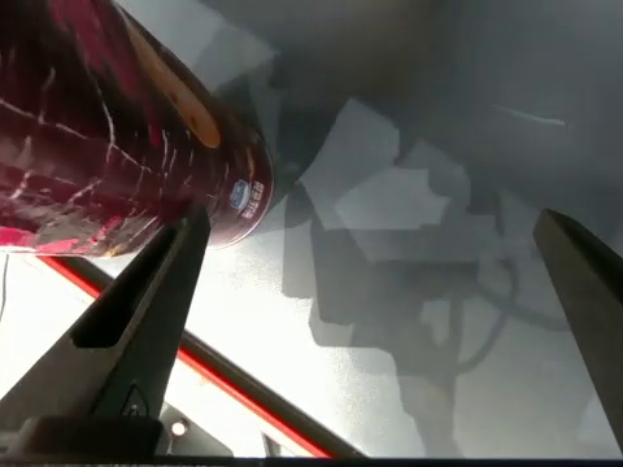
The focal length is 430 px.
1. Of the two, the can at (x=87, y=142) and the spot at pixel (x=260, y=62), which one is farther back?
The spot at pixel (x=260, y=62).
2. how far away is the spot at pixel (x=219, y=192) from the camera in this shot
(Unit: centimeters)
About 14.6 centimeters.
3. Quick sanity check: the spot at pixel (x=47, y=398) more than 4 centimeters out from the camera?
Yes.
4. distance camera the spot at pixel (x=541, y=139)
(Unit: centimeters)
About 21.6 centimeters.
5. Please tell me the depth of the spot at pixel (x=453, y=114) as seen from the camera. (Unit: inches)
About 8.7 inches.
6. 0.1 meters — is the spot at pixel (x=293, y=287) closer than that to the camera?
No.
